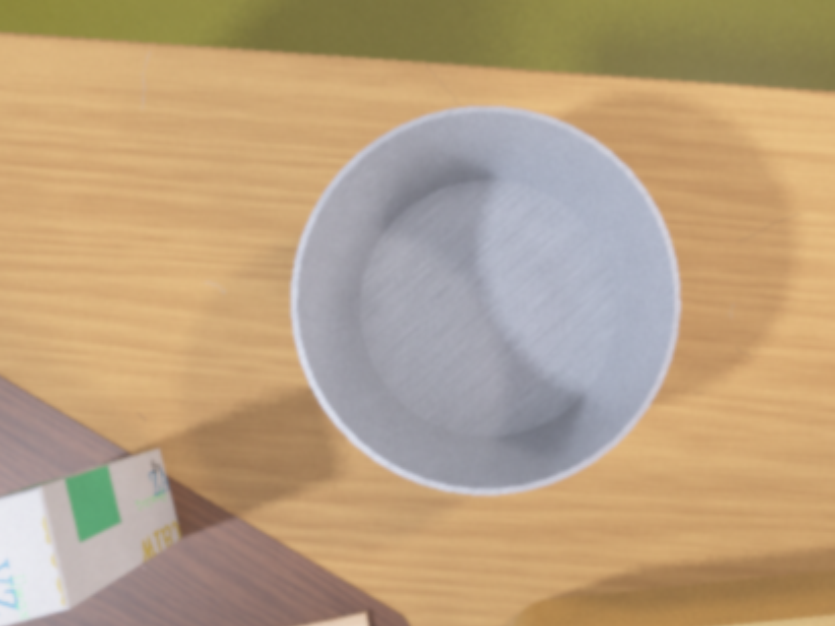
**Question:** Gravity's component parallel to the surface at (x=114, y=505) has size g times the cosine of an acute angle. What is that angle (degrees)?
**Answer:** 0

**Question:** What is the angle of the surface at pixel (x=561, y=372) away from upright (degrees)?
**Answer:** 90

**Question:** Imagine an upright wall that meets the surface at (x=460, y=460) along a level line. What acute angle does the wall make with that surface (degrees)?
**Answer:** 7

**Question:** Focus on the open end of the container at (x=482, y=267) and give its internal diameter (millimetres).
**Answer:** 121

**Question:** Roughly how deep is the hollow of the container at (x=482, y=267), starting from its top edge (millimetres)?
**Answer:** 72

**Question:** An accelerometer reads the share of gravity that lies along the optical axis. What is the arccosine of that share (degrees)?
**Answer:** 6

